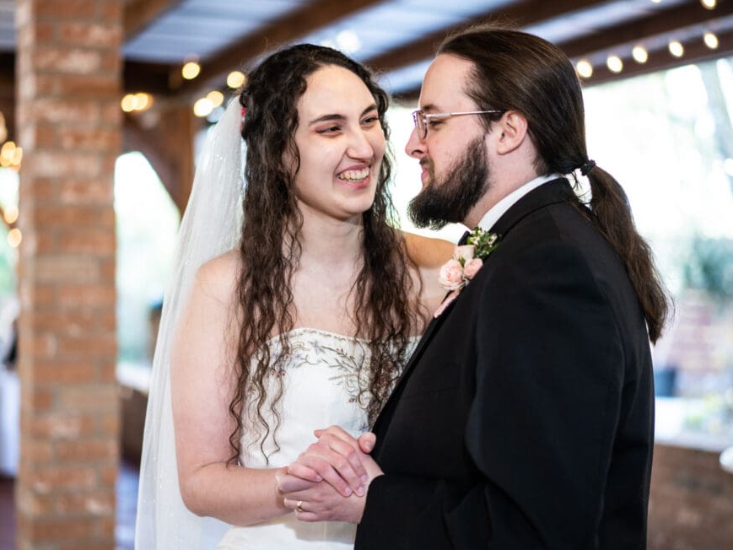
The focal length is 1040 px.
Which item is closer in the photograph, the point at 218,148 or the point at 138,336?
the point at 218,148

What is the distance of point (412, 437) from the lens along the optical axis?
1861 mm

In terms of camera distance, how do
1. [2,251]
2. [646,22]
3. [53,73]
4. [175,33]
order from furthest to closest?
[2,251]
[175,33]
[646,22]
[53,73]

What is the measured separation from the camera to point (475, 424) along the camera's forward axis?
1.63 meters

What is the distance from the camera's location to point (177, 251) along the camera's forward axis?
9.08 feet

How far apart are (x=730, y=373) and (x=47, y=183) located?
5285mm

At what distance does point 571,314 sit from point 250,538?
1139 mm

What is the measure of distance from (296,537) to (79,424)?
6.99 feet

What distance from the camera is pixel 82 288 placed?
170 inches

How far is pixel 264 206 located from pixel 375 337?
414mm

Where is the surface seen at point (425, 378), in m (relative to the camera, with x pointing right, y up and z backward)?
(0.11, -0.19, -1.87)

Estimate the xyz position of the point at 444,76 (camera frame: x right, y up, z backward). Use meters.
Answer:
(0.15, 0.38, -2.01)

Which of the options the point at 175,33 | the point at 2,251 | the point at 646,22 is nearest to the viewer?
the point at 646,22

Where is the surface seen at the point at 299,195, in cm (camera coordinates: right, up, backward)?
(-16, 19, -249)

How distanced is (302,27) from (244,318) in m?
5.40

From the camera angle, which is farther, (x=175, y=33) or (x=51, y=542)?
(x=175, y=33)

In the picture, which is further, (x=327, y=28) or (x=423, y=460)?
(x=327, y=28)

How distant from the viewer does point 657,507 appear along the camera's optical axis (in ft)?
21.6

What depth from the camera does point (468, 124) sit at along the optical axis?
196cm

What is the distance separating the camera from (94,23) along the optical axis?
4.26m

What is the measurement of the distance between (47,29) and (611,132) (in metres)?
6.31

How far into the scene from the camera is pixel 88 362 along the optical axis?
4310 mm

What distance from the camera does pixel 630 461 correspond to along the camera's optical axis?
71.1 inches
